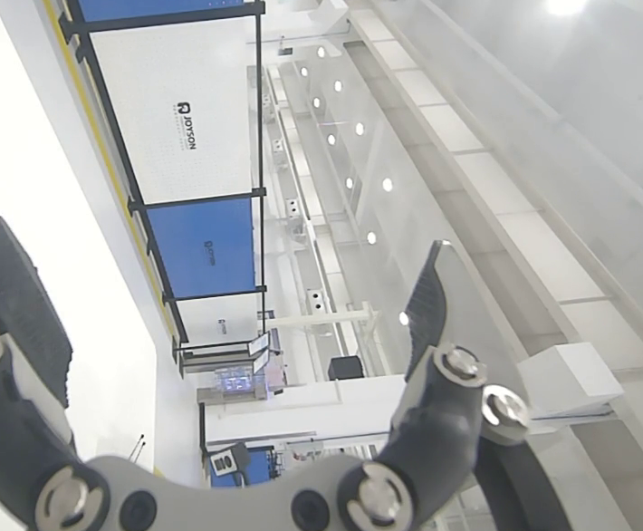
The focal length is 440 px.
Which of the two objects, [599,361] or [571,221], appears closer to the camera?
[599,361]

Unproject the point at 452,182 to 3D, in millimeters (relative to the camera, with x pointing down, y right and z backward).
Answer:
(-926, 1378, -4823)

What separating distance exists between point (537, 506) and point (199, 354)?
4.36 meters

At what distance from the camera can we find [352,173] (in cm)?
625.7

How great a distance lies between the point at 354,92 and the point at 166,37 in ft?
14.66

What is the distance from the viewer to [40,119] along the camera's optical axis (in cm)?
40.7

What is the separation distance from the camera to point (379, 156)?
5650 millimetres

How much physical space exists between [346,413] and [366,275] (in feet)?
6.70

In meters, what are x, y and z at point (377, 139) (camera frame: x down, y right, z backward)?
(-1.692, 0.727, -5.646)

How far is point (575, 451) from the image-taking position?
3.94 meters

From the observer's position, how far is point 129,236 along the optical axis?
2718 millimetres

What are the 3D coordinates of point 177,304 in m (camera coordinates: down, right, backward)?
(0.359, -1.287, -3.556)

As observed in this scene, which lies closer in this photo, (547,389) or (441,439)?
(441,439)

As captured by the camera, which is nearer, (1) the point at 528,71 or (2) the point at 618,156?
(2) the point at 618,156

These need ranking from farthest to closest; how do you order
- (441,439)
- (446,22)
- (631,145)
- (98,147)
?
1. (446,22)
2. (631,145)
3. (98,147)
4. (441,439)

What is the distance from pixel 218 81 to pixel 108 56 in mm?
628

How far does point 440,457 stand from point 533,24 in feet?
15.72

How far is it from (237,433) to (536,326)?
298.2cm

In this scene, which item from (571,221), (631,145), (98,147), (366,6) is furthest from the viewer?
(366,6)

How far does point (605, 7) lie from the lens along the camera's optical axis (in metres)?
3.38

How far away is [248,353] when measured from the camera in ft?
13.66

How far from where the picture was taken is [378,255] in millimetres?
5845

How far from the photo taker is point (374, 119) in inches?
223.31
